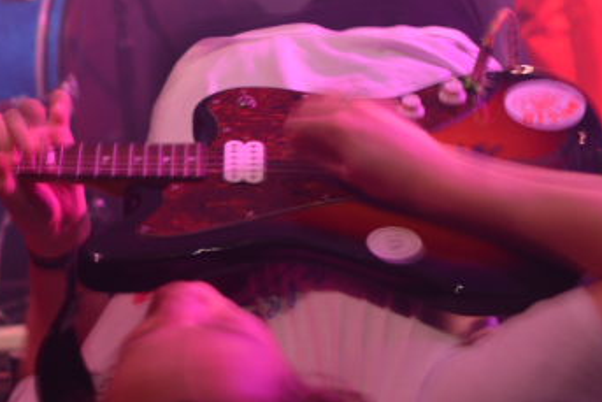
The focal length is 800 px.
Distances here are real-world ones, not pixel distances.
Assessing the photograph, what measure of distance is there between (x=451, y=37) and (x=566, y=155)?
426mm

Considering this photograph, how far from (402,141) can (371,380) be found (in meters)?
0.27

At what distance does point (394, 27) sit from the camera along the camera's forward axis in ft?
4.67

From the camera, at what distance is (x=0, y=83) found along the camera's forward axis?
218cm

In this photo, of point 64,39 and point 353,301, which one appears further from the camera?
point 64,39

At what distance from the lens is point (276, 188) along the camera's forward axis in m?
0.96

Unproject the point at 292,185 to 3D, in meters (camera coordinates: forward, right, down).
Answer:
(0.96, -0.01, -0.02)

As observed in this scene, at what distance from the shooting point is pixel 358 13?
4.92ft

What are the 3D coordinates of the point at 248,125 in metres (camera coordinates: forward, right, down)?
(1.03, -0.07, -0.10)

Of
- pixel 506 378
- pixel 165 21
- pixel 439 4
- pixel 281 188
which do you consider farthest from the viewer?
pixel 165 21

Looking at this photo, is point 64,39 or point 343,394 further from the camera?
point 64,39

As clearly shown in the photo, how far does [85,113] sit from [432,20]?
4.26 feet

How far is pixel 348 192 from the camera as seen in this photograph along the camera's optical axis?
3.11ft

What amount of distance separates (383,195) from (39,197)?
46cm

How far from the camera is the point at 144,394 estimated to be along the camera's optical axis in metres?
0.70

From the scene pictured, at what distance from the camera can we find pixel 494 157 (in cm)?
102

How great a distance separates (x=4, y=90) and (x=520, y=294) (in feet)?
5.68

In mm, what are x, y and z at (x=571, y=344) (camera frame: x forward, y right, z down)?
(792, 251, 135)

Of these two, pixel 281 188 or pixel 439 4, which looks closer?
pixel 281 188

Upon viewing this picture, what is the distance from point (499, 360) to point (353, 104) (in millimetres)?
341

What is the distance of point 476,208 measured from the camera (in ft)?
2.86

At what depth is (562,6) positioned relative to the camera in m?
2.72

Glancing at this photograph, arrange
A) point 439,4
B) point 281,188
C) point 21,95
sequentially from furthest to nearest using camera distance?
1. point 21,95
2. point 439,4
3. point 281,188
